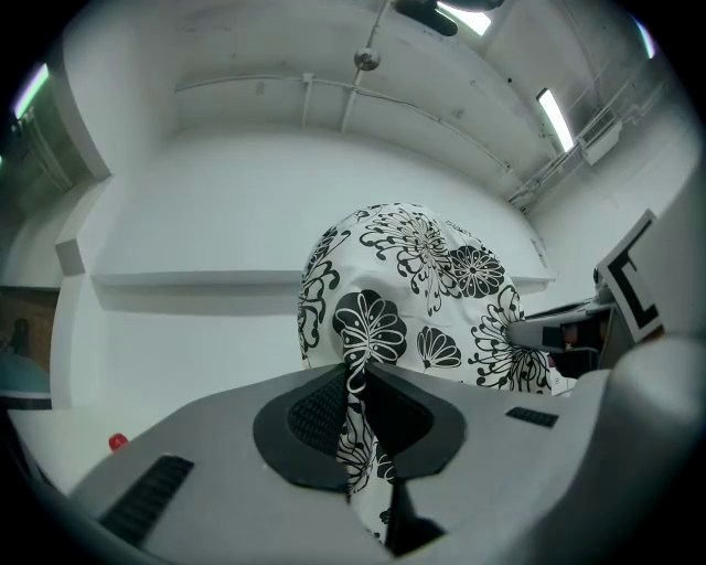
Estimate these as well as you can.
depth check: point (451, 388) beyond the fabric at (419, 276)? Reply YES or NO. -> NO
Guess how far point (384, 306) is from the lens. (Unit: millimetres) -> I'd estimate 117 mm.
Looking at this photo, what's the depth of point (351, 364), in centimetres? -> Point (351, 364) sits about 9.6 cm away.
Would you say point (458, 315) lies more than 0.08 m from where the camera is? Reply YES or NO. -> YES
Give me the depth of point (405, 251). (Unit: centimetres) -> Roughly 13.6 cm.
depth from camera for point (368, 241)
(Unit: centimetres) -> Point (368, 241) sits about 12.9 cm away.
